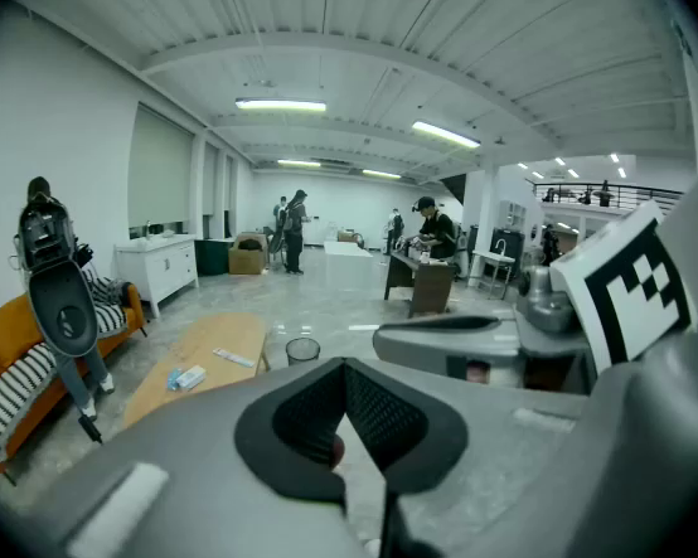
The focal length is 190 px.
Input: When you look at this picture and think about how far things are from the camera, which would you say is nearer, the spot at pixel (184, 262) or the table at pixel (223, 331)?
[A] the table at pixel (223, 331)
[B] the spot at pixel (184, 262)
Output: A
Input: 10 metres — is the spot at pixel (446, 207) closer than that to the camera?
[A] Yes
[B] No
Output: A
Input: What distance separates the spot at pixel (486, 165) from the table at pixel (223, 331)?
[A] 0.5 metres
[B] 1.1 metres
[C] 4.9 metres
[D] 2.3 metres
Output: C
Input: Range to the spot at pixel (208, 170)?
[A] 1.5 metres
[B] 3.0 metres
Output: B
